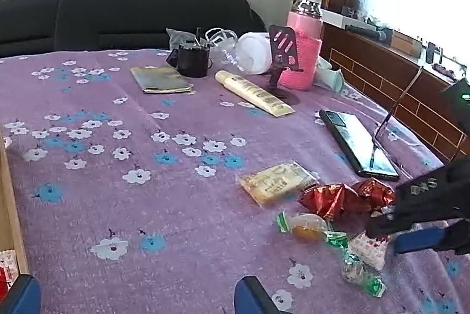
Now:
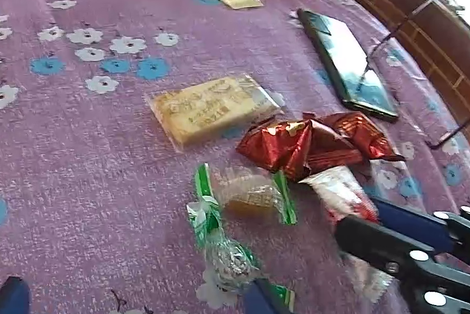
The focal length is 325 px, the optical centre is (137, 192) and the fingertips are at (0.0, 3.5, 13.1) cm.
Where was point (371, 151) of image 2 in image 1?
[384, 200]
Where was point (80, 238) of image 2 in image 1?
[215, 255]
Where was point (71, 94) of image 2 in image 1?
[187, 176]
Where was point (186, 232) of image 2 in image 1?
[275, 250]
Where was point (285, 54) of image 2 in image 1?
[315, 145]
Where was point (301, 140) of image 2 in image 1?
[338, 196]
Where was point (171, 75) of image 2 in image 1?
[246, 165]
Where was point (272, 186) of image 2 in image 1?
[321, 219]
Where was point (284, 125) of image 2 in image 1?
[327, 186]
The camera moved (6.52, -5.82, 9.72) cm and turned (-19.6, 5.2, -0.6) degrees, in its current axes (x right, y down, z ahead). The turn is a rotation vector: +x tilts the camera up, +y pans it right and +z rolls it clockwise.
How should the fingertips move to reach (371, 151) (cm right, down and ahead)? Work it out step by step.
Match in image 1: (384, 200)
Lens distortion: too large to triangulate
Depth ≈ 16.7 cm
Right of the camera ≈ 14.9 cm
Down from the camera ≈ -2.6 cm
Offset = (right, down, depth) − fingertips = (14.9, -2.6, 16.7) − (0.0, 3.5, 13.1) = (14.9, -6.1, 3.6) cm
Would the fingertips close on that exact spot? no
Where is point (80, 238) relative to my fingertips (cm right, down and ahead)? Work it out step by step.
Match in image 1: (215, 255)
Lens distortion: small
Without the rotation = (215, 255) rotated by (19.6, -5.2, 0.6) degrees = (184, 143)
Disparity in x = 184 − 80 = 104 px
Pixels from centre = 184 − 137 = 47 px
Depth = (focal length × move right − pixels from centre × move ahead) ÷ disparity = (325 × 6.52 − 47 × 9.72) ÷ 104 = (2119 − 456.84) ÷ 104 = 1662.16 ÷ 104 = 16.0 cm
Right of the camera = (x − centre x) × depth ÷ focal length = (80 − 137) × 16.0 ÷ 325 = -2.8 cm
Down from the camera = (y − centre y) × depth ÷ focal length = (238 − 192) × 16.0 ÷ 325 = 2.3 cm
Offset = (right, down, depth) − fingertips = (-2.8, 2.3, 16.0) − (0.0, 3.5, 13.1) = (-2.8, -1.2, 2.9) cm
Would the fingertips close on that exact spot? no
